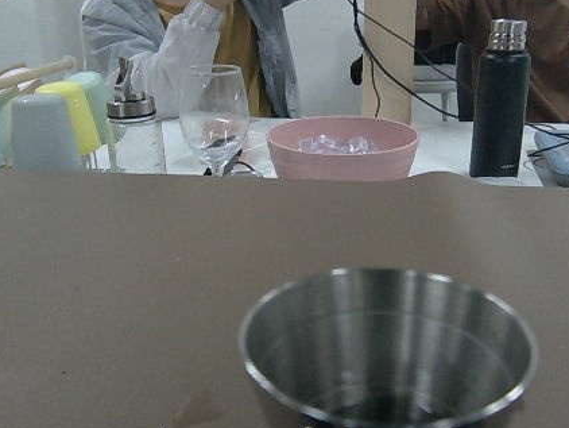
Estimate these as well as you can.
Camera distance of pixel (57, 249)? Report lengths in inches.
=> 18.8 in
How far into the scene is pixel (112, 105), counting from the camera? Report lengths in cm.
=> 67.0 cm
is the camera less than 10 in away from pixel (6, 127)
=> No
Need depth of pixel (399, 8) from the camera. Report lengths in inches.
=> 43.1 in
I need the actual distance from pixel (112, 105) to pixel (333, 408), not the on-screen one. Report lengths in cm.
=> 51.3 cm
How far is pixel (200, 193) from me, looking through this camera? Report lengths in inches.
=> 22.9 in
